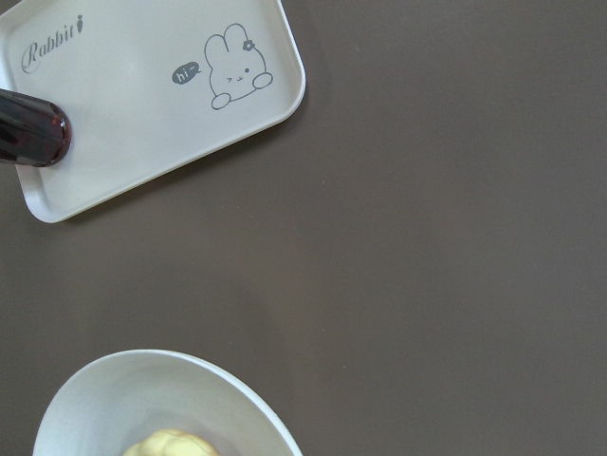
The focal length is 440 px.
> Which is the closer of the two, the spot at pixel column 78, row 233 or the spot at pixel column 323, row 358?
The spot at pixel column 323, row 358
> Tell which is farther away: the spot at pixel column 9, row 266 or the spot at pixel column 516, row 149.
The spot at pixel column 9, row 266
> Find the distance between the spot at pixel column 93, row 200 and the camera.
0.417 metres
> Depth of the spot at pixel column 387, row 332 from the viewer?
0.337 metres
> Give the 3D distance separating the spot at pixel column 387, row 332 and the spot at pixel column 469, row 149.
0.149 metres
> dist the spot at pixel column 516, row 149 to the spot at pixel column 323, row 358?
0.213 metres
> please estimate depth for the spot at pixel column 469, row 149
0.316 metres
